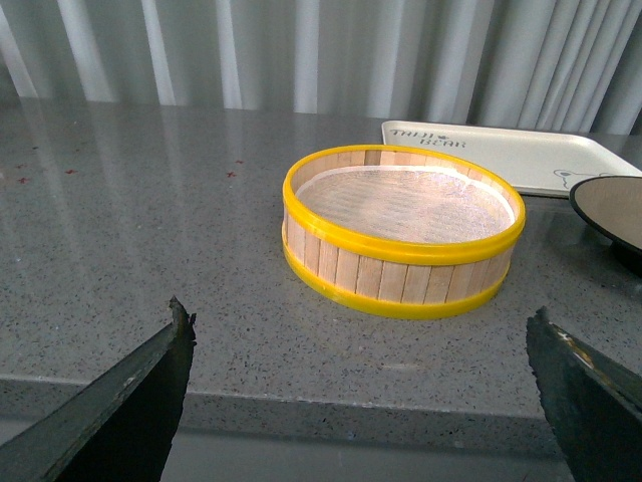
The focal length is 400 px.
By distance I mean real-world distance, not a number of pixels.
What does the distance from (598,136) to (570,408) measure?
905 mm

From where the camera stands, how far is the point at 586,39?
2.305ft

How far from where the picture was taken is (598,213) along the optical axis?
42.6 centimetres

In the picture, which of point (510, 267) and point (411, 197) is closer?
point (510, 267)

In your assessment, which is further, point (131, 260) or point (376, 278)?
point (131, 260)

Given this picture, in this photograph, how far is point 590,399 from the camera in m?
0.079

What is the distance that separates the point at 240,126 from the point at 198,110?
5.41 inches

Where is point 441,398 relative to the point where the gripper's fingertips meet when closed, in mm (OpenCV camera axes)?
(68, 74, 152)

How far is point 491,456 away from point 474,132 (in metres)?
0.631

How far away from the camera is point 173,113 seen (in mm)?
775

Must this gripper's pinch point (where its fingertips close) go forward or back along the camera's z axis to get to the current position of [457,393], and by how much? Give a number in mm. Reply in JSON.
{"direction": "forward", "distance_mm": 155}

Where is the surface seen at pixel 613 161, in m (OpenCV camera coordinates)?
(0.478, -0.140, 0.647)

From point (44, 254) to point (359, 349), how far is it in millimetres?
300

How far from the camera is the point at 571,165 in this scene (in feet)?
2.094

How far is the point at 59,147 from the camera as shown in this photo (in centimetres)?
59.9

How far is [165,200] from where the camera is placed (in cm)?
46.4

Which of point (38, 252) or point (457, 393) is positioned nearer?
point (457, 393)

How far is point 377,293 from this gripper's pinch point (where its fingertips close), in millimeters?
206

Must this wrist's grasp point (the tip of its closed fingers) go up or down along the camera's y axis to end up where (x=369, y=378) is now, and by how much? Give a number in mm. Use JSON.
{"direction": "down", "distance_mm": 65}

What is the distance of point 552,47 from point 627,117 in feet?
0.772

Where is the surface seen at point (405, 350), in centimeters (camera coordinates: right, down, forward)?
(6.1, 7.4, 28.5)

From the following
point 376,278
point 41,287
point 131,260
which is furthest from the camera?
point 131,260

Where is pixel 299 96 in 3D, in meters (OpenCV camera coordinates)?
(-0.042, -0.301, 0.801)

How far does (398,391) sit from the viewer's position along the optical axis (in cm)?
25.6

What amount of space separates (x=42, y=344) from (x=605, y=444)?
0.319 metres

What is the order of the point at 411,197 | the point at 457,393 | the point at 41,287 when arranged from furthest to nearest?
the point at 411,197
the point at 41,287
the point at 457,393

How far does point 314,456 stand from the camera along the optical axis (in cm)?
26.5
